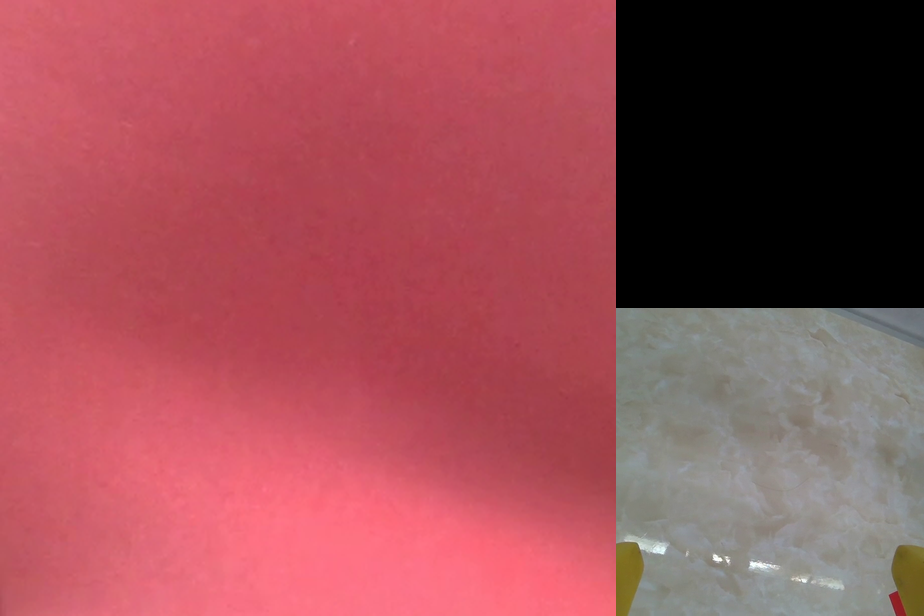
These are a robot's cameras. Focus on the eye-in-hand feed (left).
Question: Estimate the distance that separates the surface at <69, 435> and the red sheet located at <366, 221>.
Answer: 4.0 centimeters

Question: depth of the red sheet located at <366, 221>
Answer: 7.7 centimeters

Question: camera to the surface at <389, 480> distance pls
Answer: 8.8 centimeters

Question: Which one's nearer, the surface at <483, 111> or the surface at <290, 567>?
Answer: the surface at <483, 111>

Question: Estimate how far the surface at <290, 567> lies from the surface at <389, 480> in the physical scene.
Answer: 1.7 centimeters

